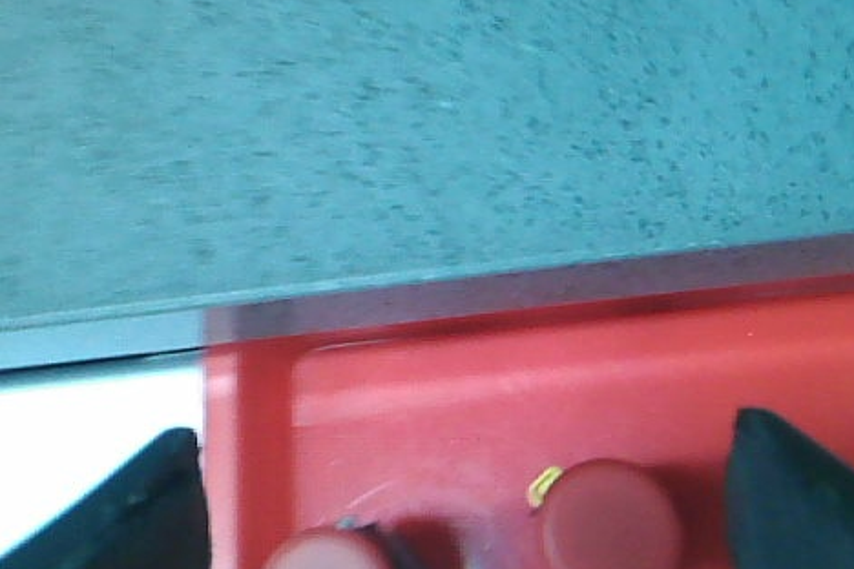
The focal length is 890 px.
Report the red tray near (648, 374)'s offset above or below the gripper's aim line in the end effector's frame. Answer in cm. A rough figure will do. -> 8 centimetres down.
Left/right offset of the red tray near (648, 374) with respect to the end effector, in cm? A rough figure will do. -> 6 centimetres right.
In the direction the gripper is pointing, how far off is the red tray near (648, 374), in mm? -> 179 millimetres.
